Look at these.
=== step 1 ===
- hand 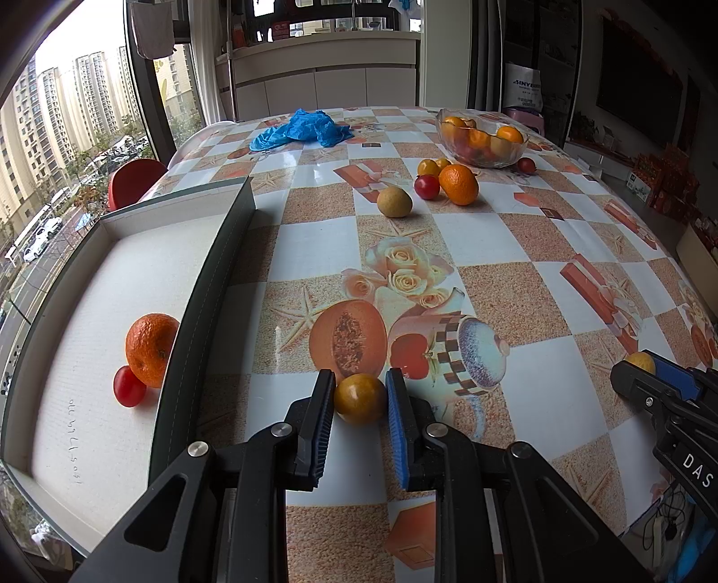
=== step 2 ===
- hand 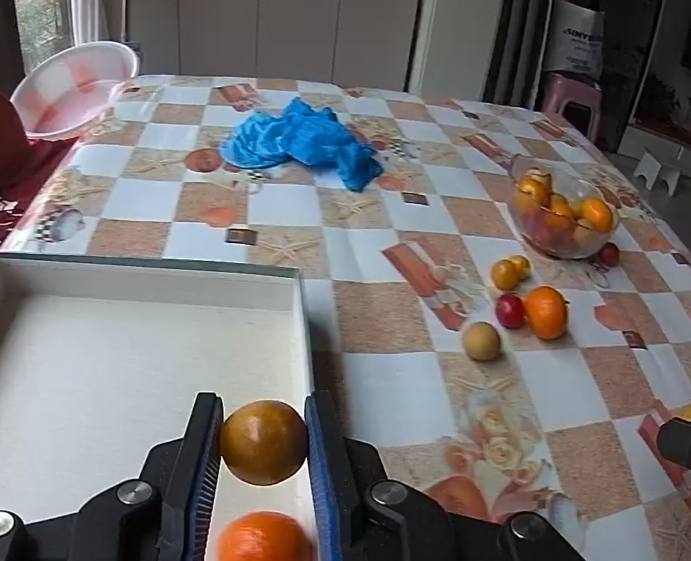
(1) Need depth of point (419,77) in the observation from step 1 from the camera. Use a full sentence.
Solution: The camera depth at point (419,77) in the observation from step 1 is 1155mm.
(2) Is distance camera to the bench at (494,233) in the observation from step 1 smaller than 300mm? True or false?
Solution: true
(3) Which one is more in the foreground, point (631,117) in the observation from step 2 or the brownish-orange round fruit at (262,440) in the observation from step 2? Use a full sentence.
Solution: Measured from the camera, the closer of point (631,117) in the observation from step 2 and the brownish-orange round fruit at (262,440) in the observation from step 2 is the brownish-orange round fruit at (262,440) in the observation from step 2.
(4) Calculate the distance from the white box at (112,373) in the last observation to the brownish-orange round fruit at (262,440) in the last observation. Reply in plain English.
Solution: Straight-line distance, the white box at (112,373) in the last observation to the brownish-orange round fruit at (262,440) in the last observation: 171mm.
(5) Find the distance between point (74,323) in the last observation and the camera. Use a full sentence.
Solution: The distance between the lens and point (74,323) in the last observation is 250mm.
